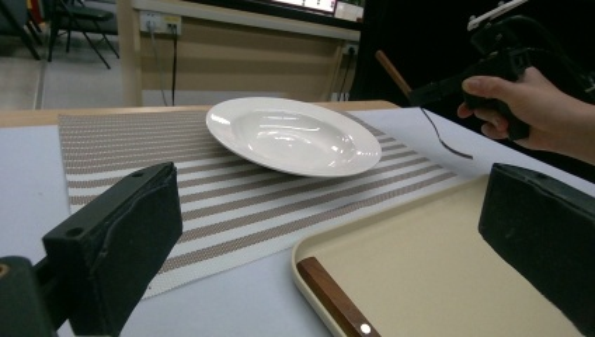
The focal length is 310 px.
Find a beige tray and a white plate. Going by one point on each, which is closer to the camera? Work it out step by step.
Beige tray: at (416, 268), depth ~ 25.0 cm
White plate: at (289, 135), depth ~ 42.2 cm
Depths: 25.0 < 42.2
Closer to the camera: beige tray
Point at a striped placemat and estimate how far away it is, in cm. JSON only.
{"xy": [254, 207], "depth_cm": 28.1}
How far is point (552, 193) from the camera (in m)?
0.070
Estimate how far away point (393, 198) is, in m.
0.346
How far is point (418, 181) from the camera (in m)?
0.394
